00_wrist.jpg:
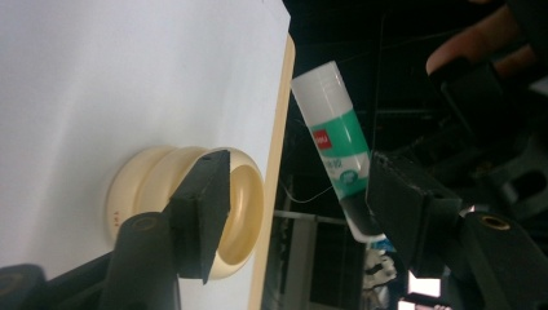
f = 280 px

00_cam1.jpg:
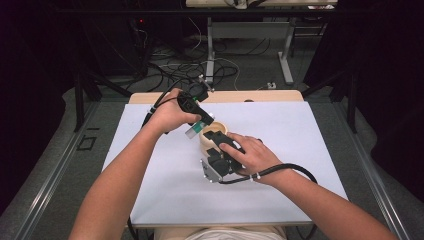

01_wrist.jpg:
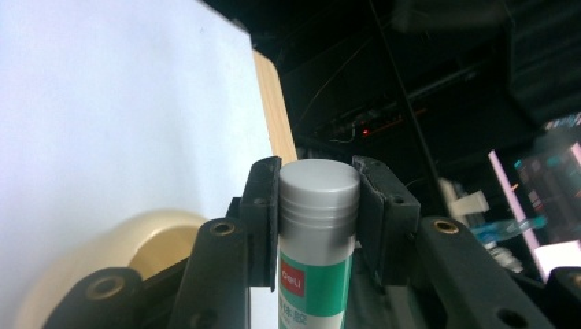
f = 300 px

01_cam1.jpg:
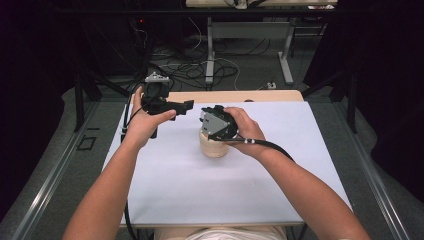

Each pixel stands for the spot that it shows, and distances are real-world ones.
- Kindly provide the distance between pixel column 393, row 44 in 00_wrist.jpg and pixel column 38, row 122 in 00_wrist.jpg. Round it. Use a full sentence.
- A straight line from pixel column 393, row 44 in 00_wrist.jpg to pixel column 38, row 122 in 00_wrist.jpg would be 152 cm long.
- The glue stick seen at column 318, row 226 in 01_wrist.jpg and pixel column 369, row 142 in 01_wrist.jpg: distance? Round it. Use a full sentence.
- Taking depth into account, the glue stick seen at column 318, row 226 in 01_wrist.jpg and pixel column 369, row 142 in 01_wrist.jpg are 189 cm apart.
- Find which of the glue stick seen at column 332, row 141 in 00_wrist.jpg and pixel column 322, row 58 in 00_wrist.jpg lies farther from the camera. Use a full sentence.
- Of the two, the glue stick seen at column 332, row 141 in 00_wrist.jpg and pixel column 322, row 58 in 00_wrist.jpg, the farther is pixel column 322, row 58 in 00_wrist.jpg.
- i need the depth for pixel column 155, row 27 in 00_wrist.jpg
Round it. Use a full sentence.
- The distance from the camera to pixel column 155, row 27 in 00_wrist.jpg comes out to 26 cm.
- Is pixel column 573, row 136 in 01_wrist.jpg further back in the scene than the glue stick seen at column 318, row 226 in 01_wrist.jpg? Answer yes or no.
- yes
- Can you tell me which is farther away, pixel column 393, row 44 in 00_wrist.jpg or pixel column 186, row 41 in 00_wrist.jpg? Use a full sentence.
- Between pixel column 393, row 44 in 00_wrist.jpg and pixel column 186, row 41 in 00_wrist.jpg, the greater distance from the camera belongs to pixel column 393, row 44 in 00_wrist.jpg.
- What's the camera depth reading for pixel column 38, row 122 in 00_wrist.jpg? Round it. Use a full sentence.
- The camera sees pixel column 38, row 122 in 00_wrist.jpg at a depth of 18 cm.
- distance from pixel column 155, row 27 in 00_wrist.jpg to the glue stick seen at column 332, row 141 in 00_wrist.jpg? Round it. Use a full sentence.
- As the crow flies, pixel column 155, row 27 in 00_wrist.jpg to the glue stick seen at column 332, row 141 in 00_wrist.jpg is 21 cm.
